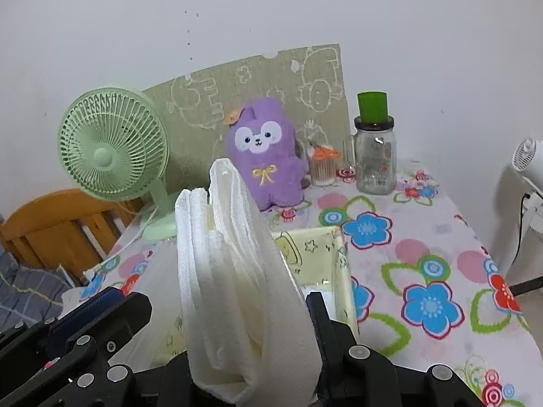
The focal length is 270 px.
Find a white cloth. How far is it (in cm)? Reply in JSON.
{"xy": [251, 345], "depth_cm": 6.7}
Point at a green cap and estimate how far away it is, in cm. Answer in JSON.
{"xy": [372, 102], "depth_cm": 39.9}
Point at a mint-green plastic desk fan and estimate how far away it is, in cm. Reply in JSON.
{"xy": [113, 144], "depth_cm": 36.4}
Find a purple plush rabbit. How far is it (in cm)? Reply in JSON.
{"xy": [261, 140], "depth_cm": 49.0}
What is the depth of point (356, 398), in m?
0.063
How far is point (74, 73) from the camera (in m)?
0.462
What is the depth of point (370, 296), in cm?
32.0
